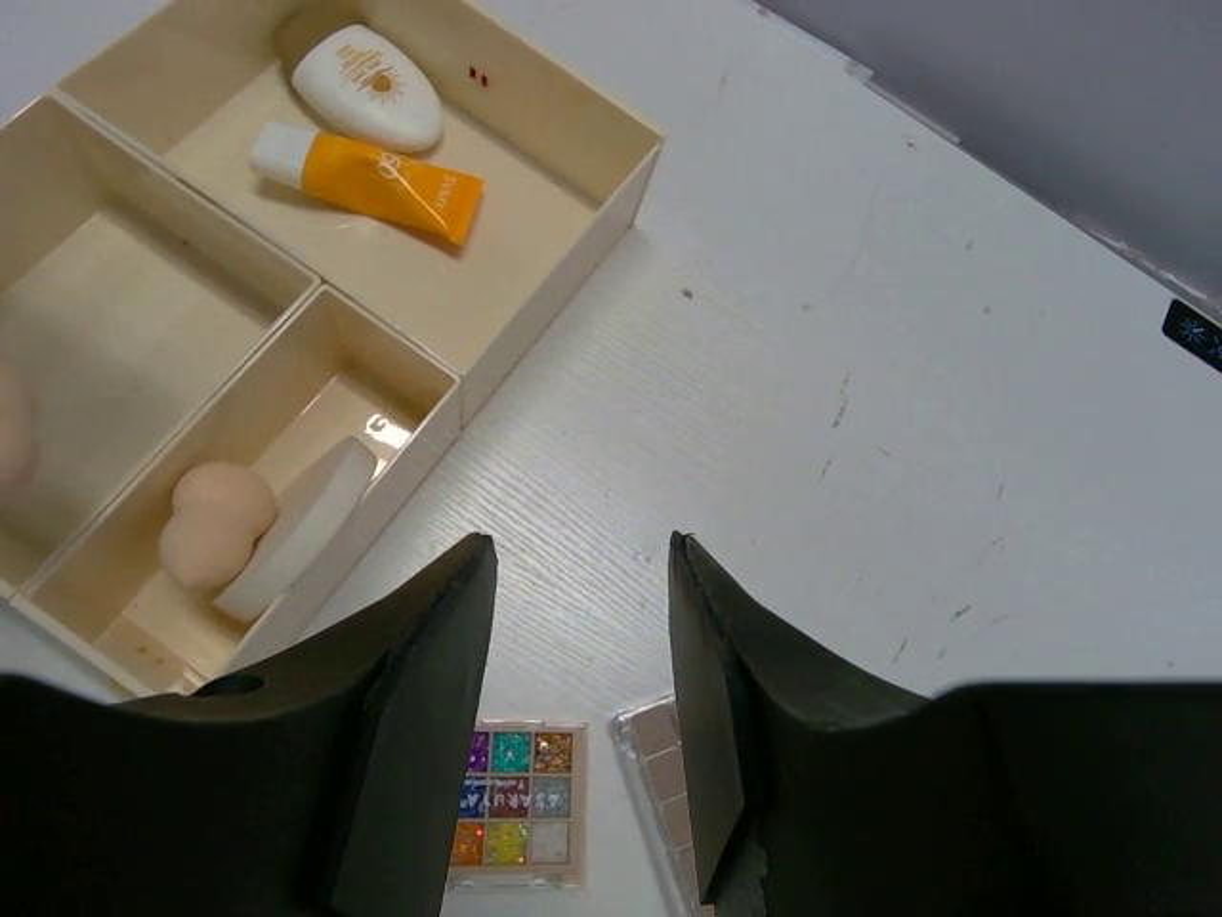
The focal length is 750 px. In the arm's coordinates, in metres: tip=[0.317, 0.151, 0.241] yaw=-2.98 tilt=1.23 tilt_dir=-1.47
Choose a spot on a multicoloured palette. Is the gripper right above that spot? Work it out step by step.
Multicoloured palette: at (520, 835)
Going straight down, the gripper lands at: (516, 658)
Offset right in the picture ≈ 0.006 m
Offset up in the picture ≈ -0.077 m
Picture right, in the arm's axes = (cos(yaw), sin(yaw)) = (cos(-2.98), sin(-2.98)) = (-0.987, -0.161)
Picture up, in the arm's axes = (-sin(yaw), cos(yaw)) = (0.161, -0.987)
Move = offset right × picture right + offset up × picture up = 0.006 × (-0.987, -0.161) + (-0.077) × (0.161, -0.987) = (-0.018, 0.075) m
Goal = tip + move = (0.317, 0.151) + (-0.018, 0.075) = (0.299, 0.226) m
Distance to move = √((-0.018)² + 0.075²) = 0.077 m
Lined up (within 0.02 m)? 0.077 ≥ 0.02, so no
